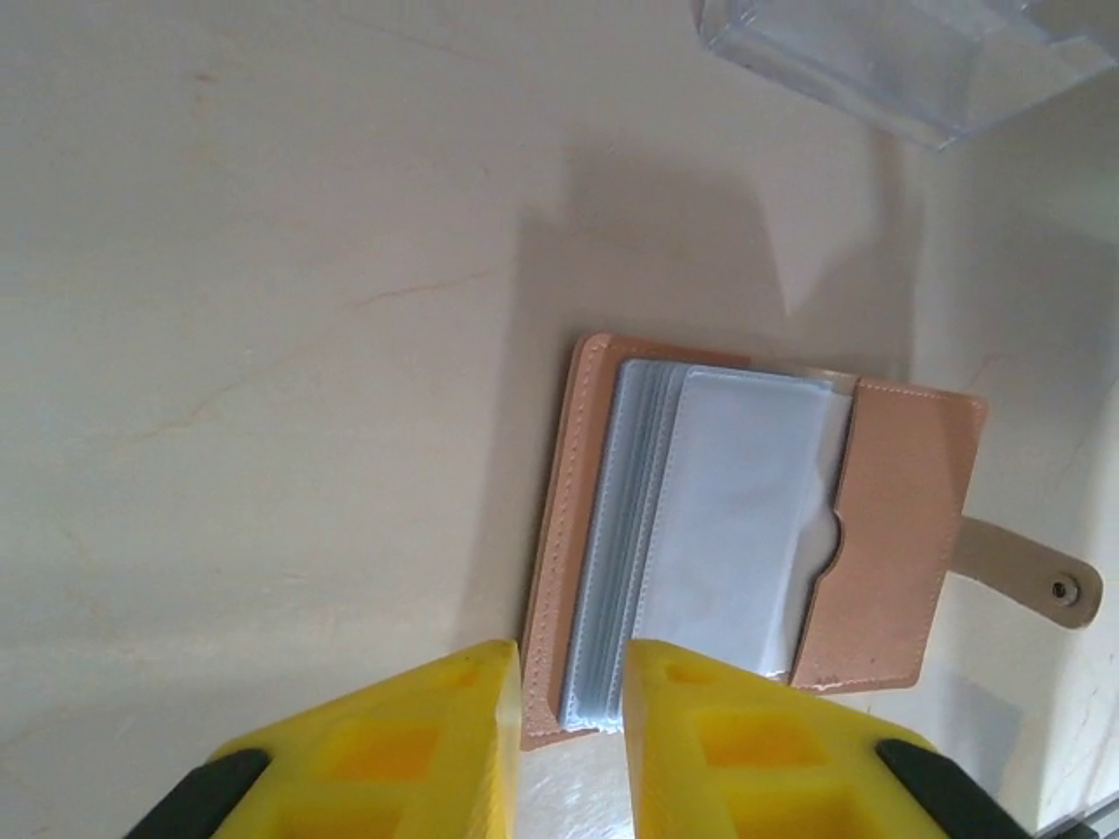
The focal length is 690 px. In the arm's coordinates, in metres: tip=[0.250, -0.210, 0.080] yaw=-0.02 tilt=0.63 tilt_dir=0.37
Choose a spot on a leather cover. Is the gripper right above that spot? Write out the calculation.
Leather cover: at (915, 436)
Where the gripper would land: (401, 528)
Offset right in the picture ≈ 0.162 m
Offset up in the picture ≈ -0.001 m
Picture right, in the arm's axes = (cos(yaw), sin(yaw)) = (cos(-0.02), sin(-0.02)) = (1.000, -0.020)
Picture up, in the arm's axes = (-sin(yaw), cos(yaw)) = (0.020, 1.000)
Move = offset right * picture right + offset up * picture up = 0.162 * (1.000, -0.020) + (-0.001) * (0.020, 1.000) = (0.162, -0.004) m
Target = tip + move = (0.250, -0.210) + (0.162, -0.004) = (0.412, -0.214) m
Distance to move = sqrt(0.162^2 + (-0.004)^2) = 0.162 m
Lined up (within 0.02 m)? 0.162 >= 0.02, so no
